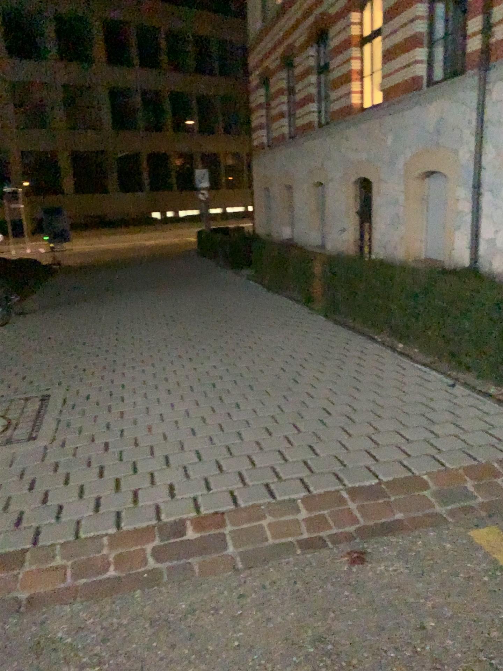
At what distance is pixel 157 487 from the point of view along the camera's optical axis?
3.09m

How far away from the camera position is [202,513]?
9.24 ft

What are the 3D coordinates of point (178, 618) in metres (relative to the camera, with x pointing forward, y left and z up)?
(2.14, 0.28, -1.12)

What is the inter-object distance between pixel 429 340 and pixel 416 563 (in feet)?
9.34

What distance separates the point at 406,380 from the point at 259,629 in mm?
2900

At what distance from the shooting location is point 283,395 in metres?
4.43

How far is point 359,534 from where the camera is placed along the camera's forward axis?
8.48ft

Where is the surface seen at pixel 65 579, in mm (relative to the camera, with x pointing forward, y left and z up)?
(2434, 812, -1102)

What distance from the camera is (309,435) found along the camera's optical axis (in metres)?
3.64

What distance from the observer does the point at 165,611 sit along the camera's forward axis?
7.19ft

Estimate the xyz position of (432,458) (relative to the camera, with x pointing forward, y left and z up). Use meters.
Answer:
(3.18, -1.04, -0.75)

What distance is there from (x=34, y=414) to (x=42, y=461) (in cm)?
99

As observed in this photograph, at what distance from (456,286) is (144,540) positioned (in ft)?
10.5

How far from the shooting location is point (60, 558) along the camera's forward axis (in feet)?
8.41

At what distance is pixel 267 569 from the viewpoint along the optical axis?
2.40m

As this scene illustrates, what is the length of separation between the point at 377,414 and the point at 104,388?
245cm

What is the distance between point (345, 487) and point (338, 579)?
2.33 feet

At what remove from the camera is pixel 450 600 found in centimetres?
213
